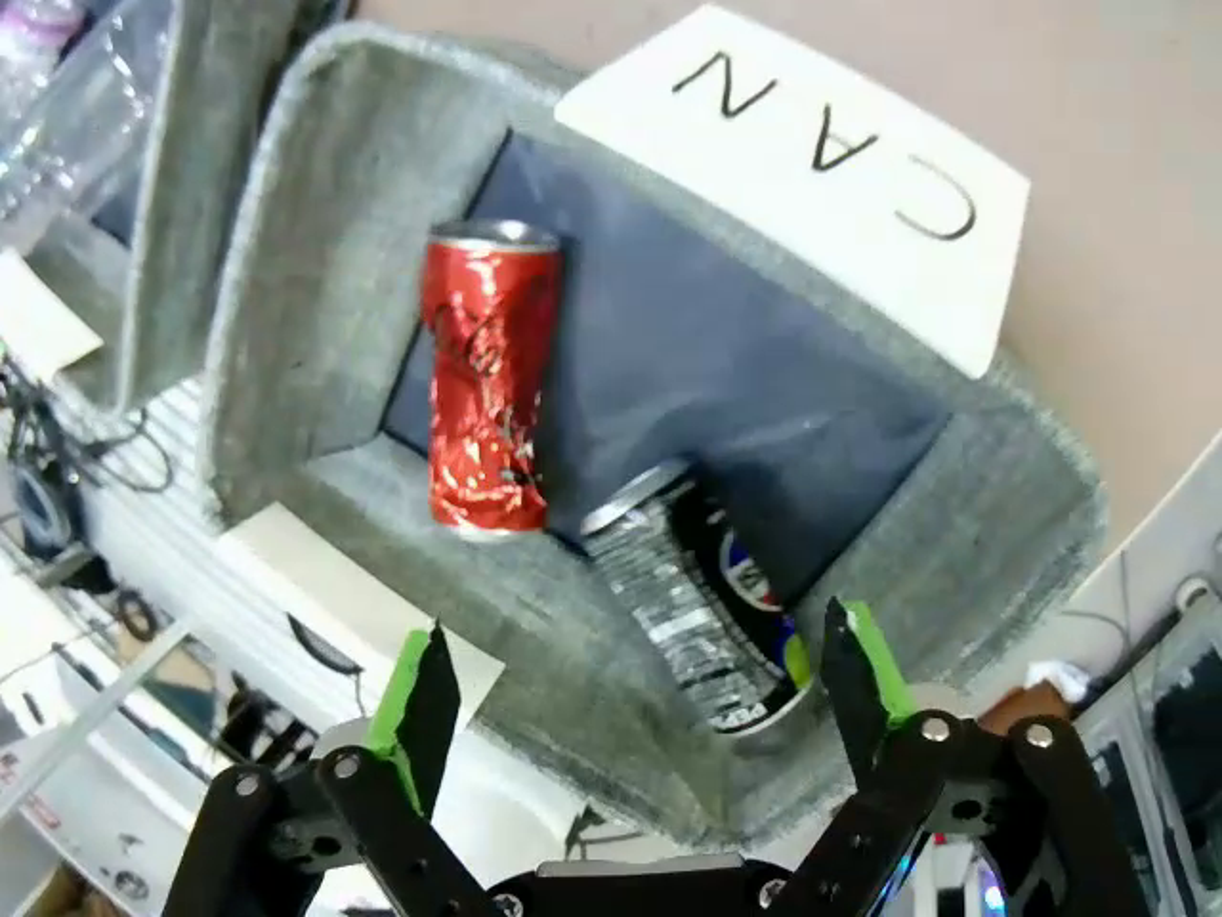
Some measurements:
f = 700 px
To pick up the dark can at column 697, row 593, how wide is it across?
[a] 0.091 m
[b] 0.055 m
b
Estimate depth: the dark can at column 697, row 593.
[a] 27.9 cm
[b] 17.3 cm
a
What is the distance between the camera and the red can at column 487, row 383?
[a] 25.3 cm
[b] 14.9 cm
a
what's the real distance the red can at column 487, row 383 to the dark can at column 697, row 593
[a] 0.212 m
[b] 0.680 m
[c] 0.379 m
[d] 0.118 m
d
